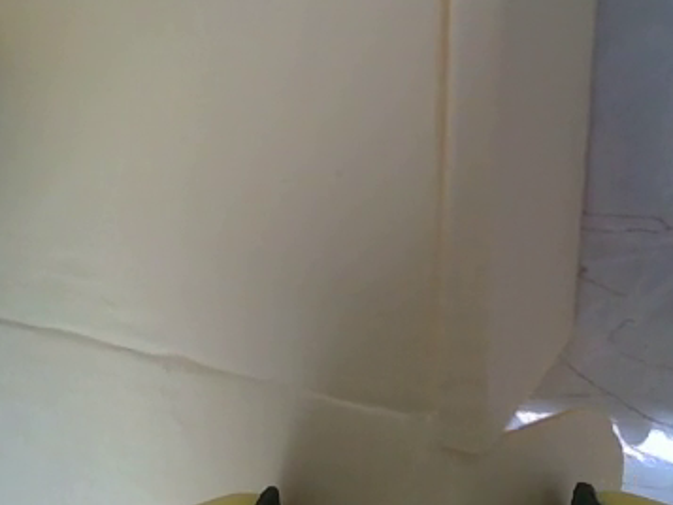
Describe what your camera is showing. A pale cream, creased sheet-like piece with a folded flap fills most of the view, with a greyish, marble-like veined surface at the right and the yellow and black tips of a gripper at the bottom edge.
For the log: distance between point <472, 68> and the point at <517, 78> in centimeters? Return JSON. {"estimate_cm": 0.7}
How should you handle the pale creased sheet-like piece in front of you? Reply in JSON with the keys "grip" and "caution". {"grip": "pinch gently along a free edge", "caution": "avoid bending it further or tearing it at the creases"}
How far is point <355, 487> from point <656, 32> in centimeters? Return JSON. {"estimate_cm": 7.0}
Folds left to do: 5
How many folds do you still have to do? I still have 5 folds to do.
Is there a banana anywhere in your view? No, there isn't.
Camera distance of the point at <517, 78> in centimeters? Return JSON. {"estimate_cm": 7.7}
